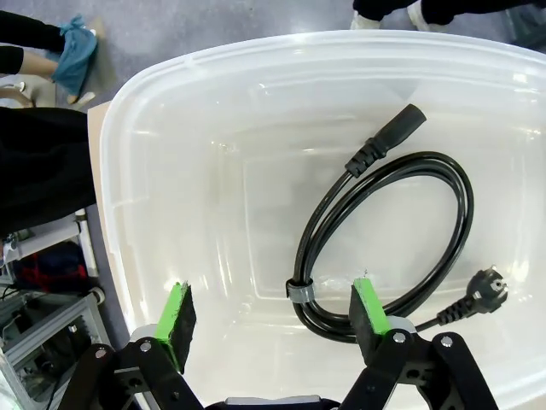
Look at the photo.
From where this photo was taken, how far away is the connector at pixel <393, 134>, in millimetres? Return JSON.
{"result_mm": 183}

open gripper how much for the connector at pixel <393, 134>, in millimetres? Return JSON.
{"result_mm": 14}

